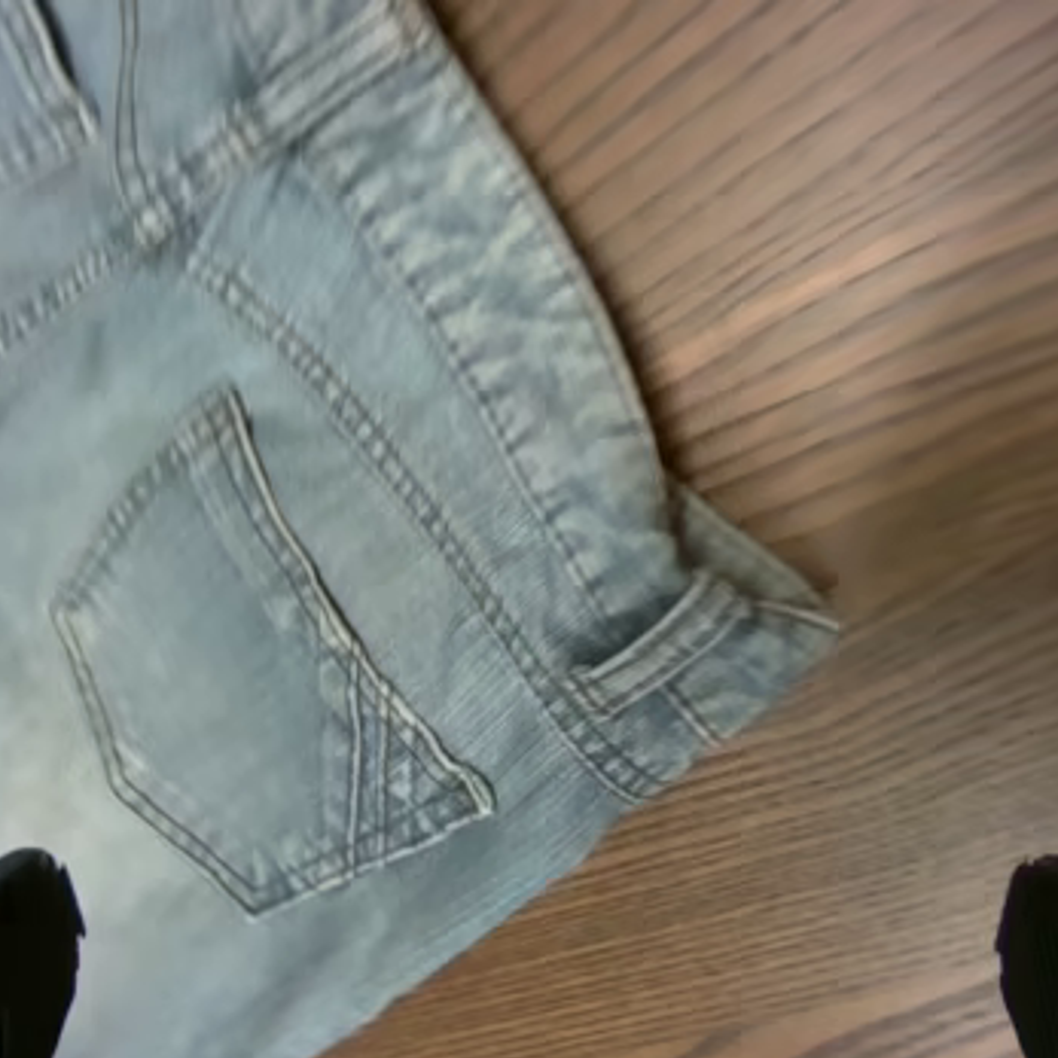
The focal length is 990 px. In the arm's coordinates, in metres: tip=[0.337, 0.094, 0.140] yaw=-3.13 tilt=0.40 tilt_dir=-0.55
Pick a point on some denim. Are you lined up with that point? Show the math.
Denim: pixel (114, 443)
Going straight down, the gripper lands at: (732, 600)
Gap right in the picture ≈ -0.190 m
Gap up in the picture ≈ 0.020 m
Picture right, in the arm's axes = (cos(yaw), sin(yaw)) = (cos(-3.13), sin(-3.13)) = (-1.000, -0.012)
Picture up, in the arm's axes = (-sin(yaw), cos(yaw)) = (0.012, -1.000)
Move = gap right × picture right + gap up × picture up = -0.190 × (-1.000, -0.012) + 0.020 × (0.012, -1.000) = (0.190, -0.018) m
Target = tip + move = (0.337, 0.094) + (0.190, -0.018) = (0.527, 0.076) m
Length of the move = √(0.190² + (-0.018)²) = 0.191 m
Lined up (within 0.02 m)? 0.191 ≥ 0.02, so no
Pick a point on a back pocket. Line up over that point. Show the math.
Back pocket: pixel (272, 757)
Going straight down, the gripper lands at: (732, 600)
Gap right in the picture ≈ -0.139 m
Gap up in the picture ≈ -0.071 m
Picture right, in the arm's axes = (cos(yaw), sin(yaw)) = (cos(-3.13), sin(-3.13)) = (-1.000, -0.012)
Picture up, in the arm's axes = (-sin(yaw), cos(yaw)) = (0.012, -1.000)
Move = gap right × picture right + gap up × picture up = -0.139 × (-1.000, -0.012) + (-0.071) × (0.012, -1.000) = (0.138, 0.073) m
Target = tip + move = (0.337, 0.094) + (0.138, 0.073) = (0.475, 0.167) m
Length of the move = √(0.138² + 0.073²) = 0.156 m
Lined up already (within 0.02 m)? 0.156 ≥ 0.02, so no
